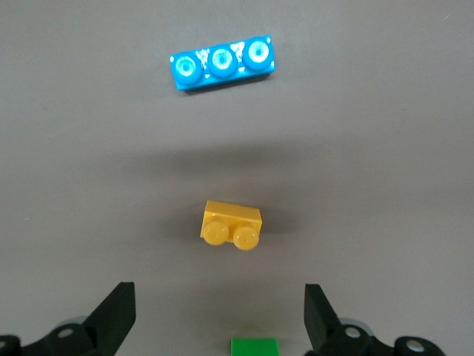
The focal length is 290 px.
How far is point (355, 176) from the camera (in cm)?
33.4
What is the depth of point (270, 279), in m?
0.37
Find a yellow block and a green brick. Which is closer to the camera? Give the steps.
Yellow block: pixel (227, 222), depth ≈ 30.3 cm
Green brick: pixel (250, 344), depth ≈ 38.4 cm
Comparison: 30.3 < 38.4
Closer to the camera: yellow block
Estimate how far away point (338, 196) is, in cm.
34.0
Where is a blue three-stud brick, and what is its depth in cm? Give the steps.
Location: (223, 63)
Endpoints: (172, 73), (273, 53)
Span in the image = √((273 − 172)² + (73 − 53)²) = 103 px
Actual span ≈ 9.1 cm
Depth = focal length × actual span / span in the image = 290 × 9.1 / 103 = 25.6 cm
